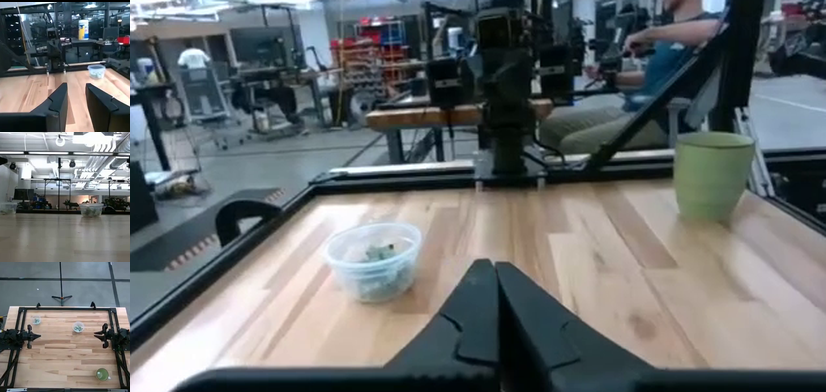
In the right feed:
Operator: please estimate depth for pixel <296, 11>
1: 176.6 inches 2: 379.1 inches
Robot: 1
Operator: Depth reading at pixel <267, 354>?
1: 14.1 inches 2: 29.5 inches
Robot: 1
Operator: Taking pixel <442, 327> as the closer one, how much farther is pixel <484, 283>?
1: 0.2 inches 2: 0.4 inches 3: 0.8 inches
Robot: 3
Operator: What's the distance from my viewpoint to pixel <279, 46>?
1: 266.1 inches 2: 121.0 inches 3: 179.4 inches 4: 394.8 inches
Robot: 3
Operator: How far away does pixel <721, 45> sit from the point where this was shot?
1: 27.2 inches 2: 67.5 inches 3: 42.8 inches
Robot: 1
